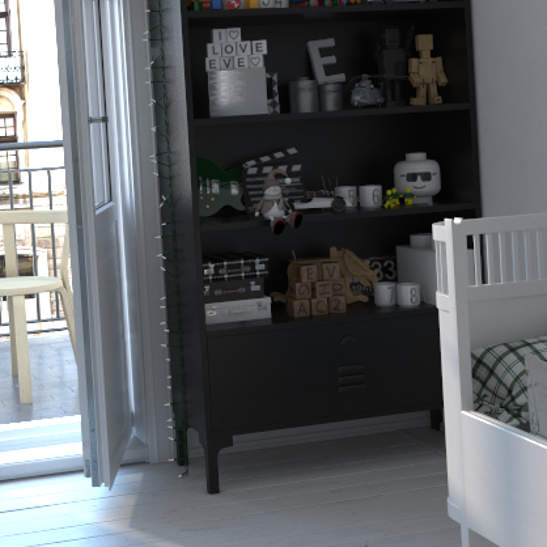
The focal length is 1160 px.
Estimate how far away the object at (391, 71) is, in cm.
364.9
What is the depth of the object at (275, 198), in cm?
334.7
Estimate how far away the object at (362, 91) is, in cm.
357.0
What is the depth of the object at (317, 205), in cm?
349.8
